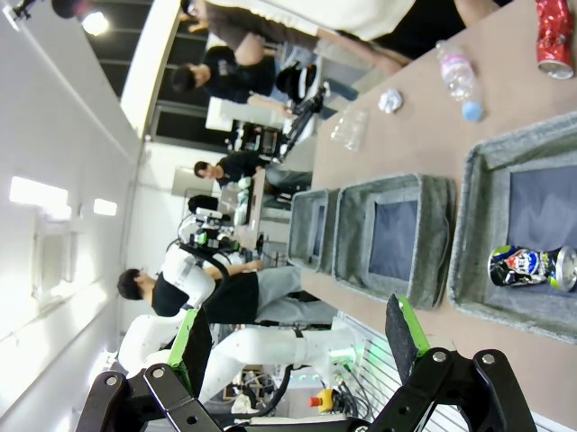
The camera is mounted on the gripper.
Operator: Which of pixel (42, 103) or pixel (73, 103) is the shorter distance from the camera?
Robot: pixel (42, 103)
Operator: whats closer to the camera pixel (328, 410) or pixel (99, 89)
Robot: pixel (328, 410)
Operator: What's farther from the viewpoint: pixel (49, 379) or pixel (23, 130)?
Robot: pixel (49, 379)
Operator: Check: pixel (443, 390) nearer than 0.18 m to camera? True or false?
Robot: True.
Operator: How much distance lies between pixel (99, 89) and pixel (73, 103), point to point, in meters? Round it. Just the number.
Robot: 0.8
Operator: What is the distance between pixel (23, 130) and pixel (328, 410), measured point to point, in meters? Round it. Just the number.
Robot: 2.6
